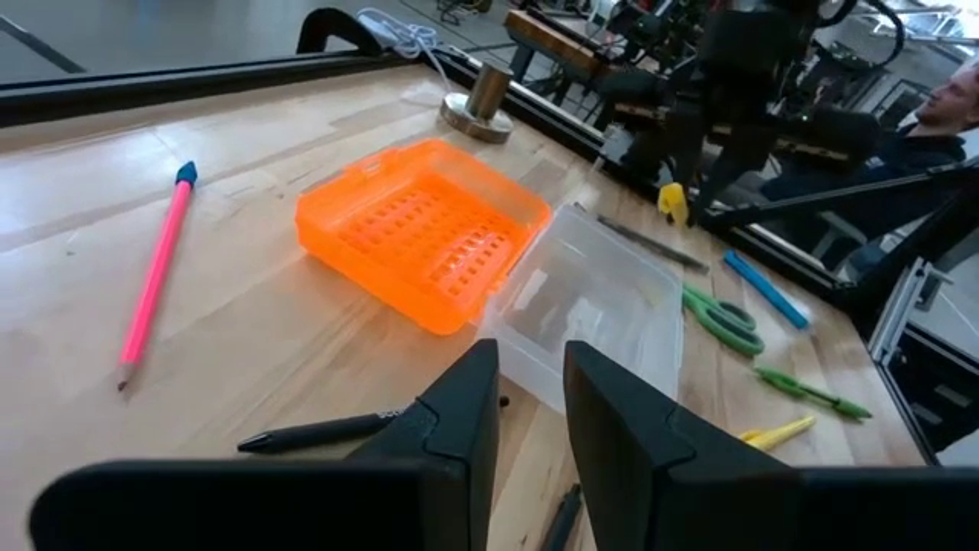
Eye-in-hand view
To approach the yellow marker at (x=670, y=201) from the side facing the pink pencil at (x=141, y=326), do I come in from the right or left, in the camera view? Left
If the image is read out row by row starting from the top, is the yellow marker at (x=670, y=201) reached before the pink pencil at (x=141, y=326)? Yes
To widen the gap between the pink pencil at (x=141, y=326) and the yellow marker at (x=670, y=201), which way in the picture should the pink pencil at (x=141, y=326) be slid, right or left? Left
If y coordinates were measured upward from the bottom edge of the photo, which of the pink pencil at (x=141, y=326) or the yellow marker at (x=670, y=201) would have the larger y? The yellow marker
